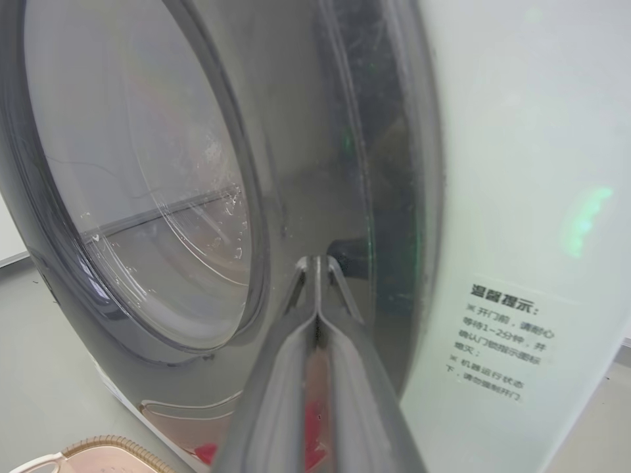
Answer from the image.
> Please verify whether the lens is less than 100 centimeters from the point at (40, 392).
yes
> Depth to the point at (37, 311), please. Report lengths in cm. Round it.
about 74 centimeters
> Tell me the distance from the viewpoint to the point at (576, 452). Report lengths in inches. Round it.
about 22 inches
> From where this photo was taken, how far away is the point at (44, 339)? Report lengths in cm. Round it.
about 67 centimeters
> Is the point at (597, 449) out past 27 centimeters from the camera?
yes
